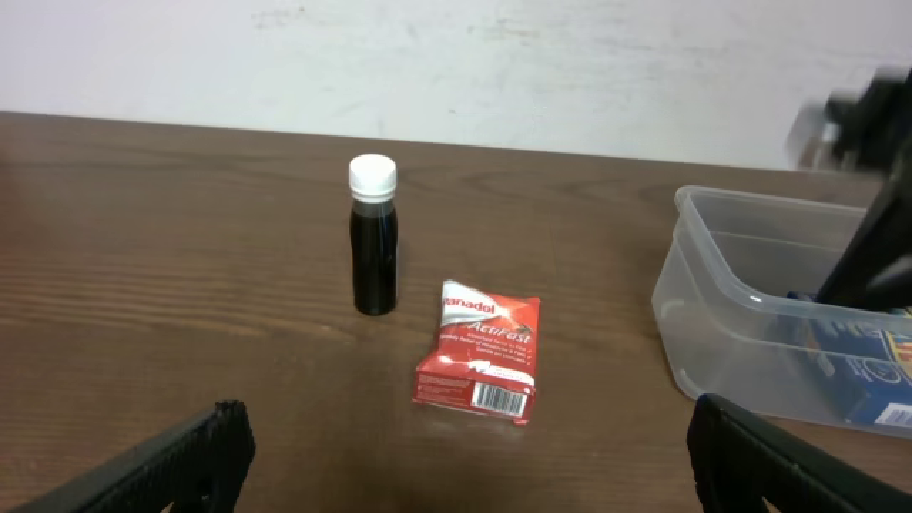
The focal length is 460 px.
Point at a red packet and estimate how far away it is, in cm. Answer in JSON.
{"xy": [479, 366], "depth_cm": 26.7}
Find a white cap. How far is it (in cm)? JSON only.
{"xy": [372, 177], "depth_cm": 28.7}
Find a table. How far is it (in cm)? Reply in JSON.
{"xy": [463, 456], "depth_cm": 25.9}
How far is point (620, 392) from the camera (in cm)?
30.7
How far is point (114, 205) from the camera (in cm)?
40.8
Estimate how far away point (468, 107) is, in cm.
55.0
